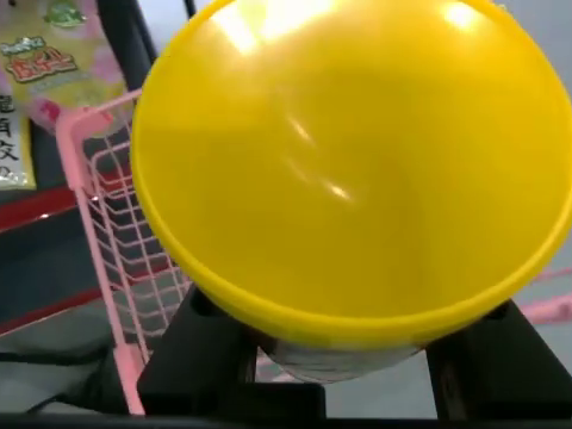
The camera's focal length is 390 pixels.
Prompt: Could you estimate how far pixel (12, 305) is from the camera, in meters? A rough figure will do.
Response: 0.91 m

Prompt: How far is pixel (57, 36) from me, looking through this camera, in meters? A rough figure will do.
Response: 0.47 m

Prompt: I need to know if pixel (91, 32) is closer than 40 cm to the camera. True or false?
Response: false

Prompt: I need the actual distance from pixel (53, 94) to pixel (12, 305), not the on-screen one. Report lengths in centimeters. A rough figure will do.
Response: 61 cm

